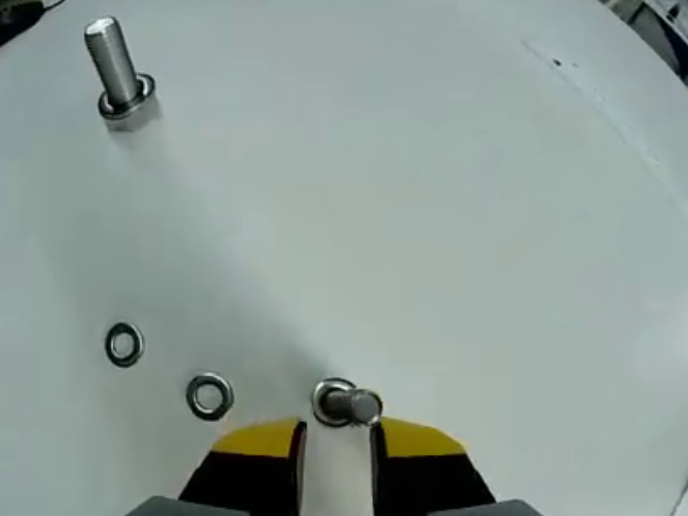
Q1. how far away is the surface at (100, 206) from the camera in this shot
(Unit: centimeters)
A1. 15 centimeters, roughly.

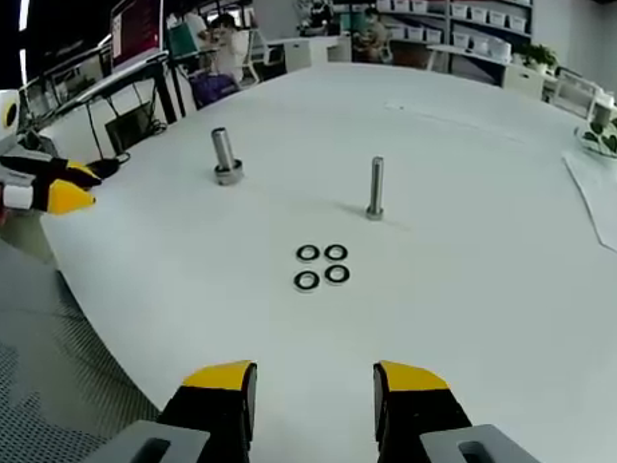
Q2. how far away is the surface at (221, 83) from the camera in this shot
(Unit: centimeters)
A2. 215 centimeters, roughly.

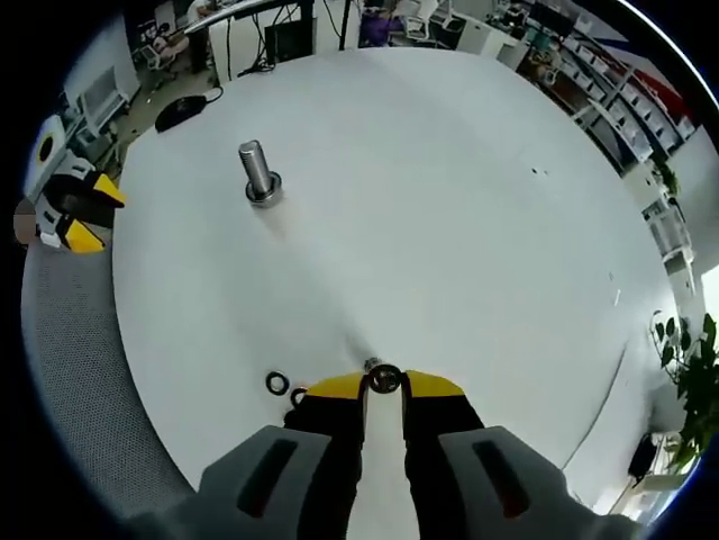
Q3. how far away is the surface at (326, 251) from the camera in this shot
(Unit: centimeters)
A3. 20 centimeters, roughly.

